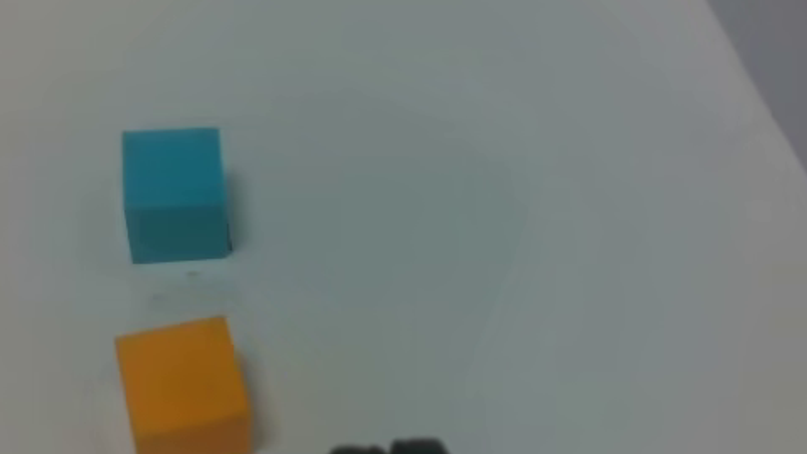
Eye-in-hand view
Prompt: In the photo, compared with the blue cube @ x=175, y=179, is the small plain orange cube @ x=190, y=412 down or up?
Response: down

Prompt: Check this for me: is the blue cube @ x=175, y=179 wider than 50 mm?
Response: No.

